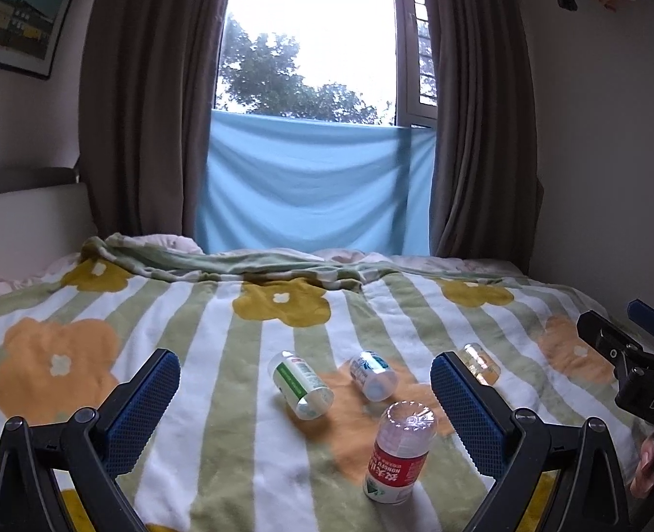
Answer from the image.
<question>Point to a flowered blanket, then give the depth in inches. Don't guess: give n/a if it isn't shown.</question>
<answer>(209, 454), 11.7 inches</answer>
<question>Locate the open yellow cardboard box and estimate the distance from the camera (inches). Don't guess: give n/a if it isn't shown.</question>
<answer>n/a</answer>
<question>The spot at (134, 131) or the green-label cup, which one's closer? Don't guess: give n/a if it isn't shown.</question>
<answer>green-label cup</answer>
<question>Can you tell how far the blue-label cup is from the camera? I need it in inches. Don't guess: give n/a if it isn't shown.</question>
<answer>16.7</answer>
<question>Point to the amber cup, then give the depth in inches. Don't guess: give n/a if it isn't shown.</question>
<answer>(481, 363), 18.5 inches</answer>
